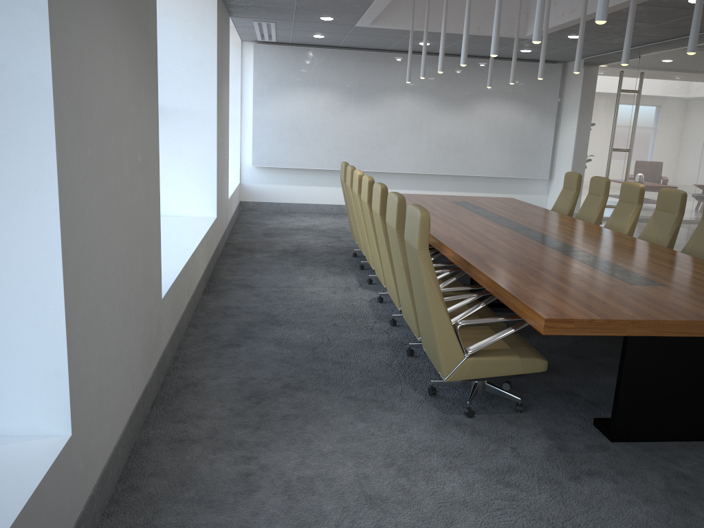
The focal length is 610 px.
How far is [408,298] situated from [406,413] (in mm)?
986

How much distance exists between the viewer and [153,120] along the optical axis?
4.01m

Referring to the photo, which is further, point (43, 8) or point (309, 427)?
point (309, 427)

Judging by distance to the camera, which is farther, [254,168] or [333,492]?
[254,168]

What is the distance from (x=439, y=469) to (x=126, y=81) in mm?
2778

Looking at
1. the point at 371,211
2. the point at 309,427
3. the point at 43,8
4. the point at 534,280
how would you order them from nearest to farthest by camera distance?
the point at 43,8, the point at 309,427, the point at 534,280, the point at 371,211

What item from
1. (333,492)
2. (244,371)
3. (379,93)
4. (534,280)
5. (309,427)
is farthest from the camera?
(379,93)

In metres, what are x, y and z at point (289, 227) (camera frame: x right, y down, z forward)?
(-1.17, -0.69, 11.47)

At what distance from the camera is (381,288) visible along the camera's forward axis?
24.4 feet

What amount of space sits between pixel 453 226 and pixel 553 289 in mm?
2614

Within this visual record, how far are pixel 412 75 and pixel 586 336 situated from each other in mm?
8366

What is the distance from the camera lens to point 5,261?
7.67ft

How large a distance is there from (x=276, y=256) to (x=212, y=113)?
2.20 meters

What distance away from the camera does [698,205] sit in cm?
898

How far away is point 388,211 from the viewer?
197 inches

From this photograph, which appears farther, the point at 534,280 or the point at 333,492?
the point at 534,280

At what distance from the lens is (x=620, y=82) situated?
10.8m

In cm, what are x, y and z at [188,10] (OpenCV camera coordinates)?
(-207, -320, 771)

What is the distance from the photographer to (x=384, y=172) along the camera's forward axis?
13487 millimetres

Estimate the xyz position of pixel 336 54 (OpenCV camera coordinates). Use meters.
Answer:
(-0.32, -4.33, 12.61)

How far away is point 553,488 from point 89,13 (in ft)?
10.9

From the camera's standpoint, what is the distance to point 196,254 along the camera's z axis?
6.30 meters

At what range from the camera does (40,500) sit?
220cm
